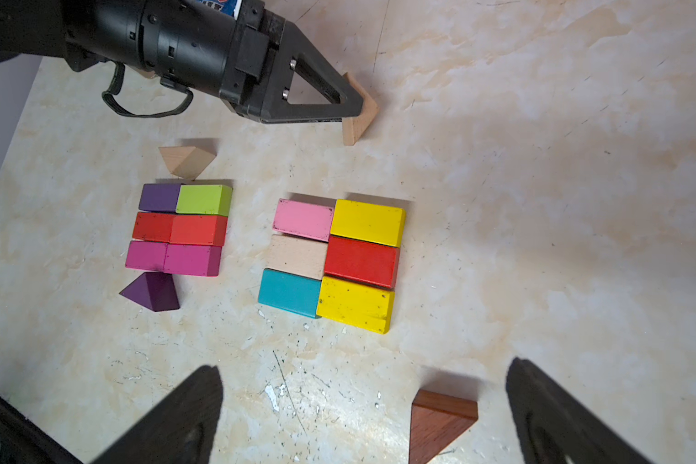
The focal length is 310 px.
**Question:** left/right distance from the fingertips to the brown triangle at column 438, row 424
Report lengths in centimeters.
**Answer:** Right by 4.8 centimeters

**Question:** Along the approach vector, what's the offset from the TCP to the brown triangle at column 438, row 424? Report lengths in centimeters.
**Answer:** 5.8 centimeters

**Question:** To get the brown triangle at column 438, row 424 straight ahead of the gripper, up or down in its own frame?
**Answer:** Down

